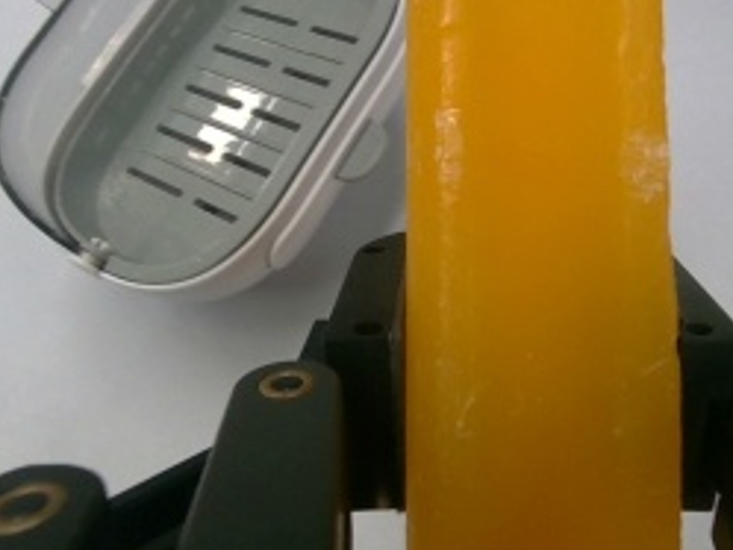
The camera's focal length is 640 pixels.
How far off is the soap dish located at (x=201, y=119) from whoever took this picture? No need to be exact.
Answer:
about 21 cm
How far is the surface at (x=186, y=319) from me, looking through this camera? No need to be exact.
Answer:
about 23 cm
What's the spatial distance between the soap dish located at (x=201, y=119) and the surface at (x=716, y=254)? No need to be exact.
Answer:
about 18 cm
Give the depth of the surface at (x=731, y=357) relative to the camera. No need to be exact.
Answer:
about 7 cm
Say the depth of the surface at (x=657, y=357). No need to be exact.
Answer:
about 7 cm
